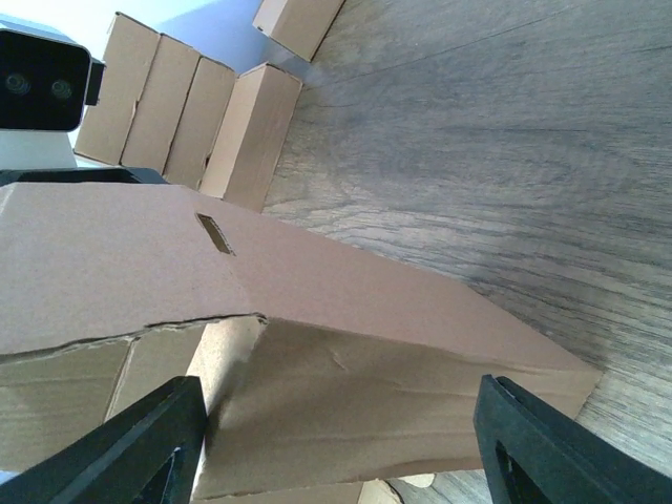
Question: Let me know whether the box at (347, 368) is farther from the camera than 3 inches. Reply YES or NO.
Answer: YES

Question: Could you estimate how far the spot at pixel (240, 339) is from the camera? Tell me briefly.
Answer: 3.7 inches.

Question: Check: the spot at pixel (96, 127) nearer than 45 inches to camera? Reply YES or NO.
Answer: YES

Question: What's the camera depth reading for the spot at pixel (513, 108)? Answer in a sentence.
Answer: It's 10.5 inches away.

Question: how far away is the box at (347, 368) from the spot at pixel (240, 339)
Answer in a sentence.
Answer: It comes to 1.1 inches.

